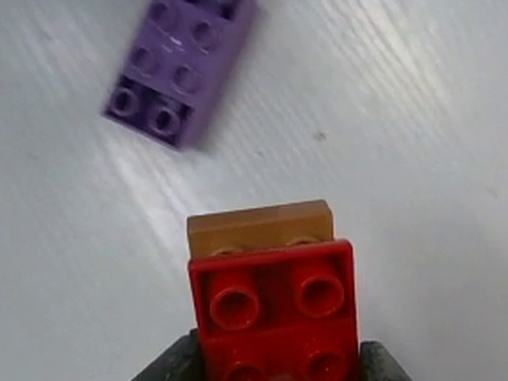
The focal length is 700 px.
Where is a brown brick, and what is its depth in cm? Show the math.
Location: (258, 224)
Endpoints: (187, 238), (332, 218)
Span in the image = √((332 − 187)² + (238 − 218)²) = 146 px
Real span ≈ 3.1 cm
Depth = focal length × real span ÷ span in the image = 700 × 3.1 ÷ 146 = 14.9 cm
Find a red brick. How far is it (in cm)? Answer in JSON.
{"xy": [279, 378], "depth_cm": 14.0}
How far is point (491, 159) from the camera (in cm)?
24.0
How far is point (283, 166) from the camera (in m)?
0.251
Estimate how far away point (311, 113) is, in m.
0.248
